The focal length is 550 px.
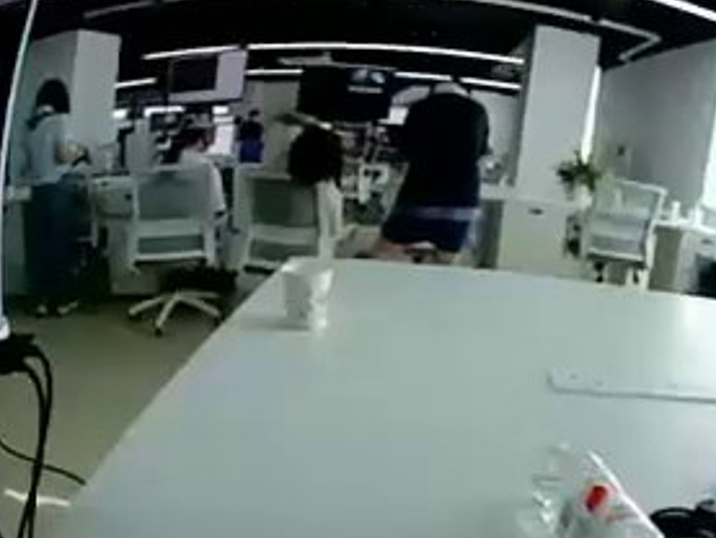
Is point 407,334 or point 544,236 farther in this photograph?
point 544,236

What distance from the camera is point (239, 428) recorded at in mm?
499

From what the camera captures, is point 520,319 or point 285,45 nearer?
point 520,319

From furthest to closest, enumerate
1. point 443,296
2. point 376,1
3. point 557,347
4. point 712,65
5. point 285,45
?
point 285,45 > point 376,1 > point 712,65 > point 443,296 > point 557,347

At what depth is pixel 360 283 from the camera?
1025mm

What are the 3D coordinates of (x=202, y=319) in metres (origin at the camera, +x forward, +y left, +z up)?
(3.173, 0.930, -0.261)

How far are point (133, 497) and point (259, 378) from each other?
0.235 meters

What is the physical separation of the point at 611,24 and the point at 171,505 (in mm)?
5905

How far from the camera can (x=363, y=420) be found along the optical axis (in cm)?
51.8

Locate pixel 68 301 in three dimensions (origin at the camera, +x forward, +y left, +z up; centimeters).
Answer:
(333.9, 197.5, -9.7)

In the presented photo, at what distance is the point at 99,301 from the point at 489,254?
269.0cm

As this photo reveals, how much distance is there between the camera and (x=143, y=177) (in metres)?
2.780

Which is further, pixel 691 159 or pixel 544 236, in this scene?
pixel 691 159

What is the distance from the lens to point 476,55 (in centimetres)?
588.7

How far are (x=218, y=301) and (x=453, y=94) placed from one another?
1.742 m

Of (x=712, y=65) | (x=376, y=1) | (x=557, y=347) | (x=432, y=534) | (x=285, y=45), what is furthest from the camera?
(x=285, y=45)

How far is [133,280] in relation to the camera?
346.0 cm

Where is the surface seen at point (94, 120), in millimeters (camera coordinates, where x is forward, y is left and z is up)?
(5641, 3072, 1840)

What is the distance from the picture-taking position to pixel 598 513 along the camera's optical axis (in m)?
0.295

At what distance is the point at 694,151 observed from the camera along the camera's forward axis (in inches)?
163.22

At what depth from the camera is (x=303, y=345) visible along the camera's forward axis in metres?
0.707

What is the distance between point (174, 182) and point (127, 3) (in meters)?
3.729

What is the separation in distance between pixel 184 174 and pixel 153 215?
27.3 cm
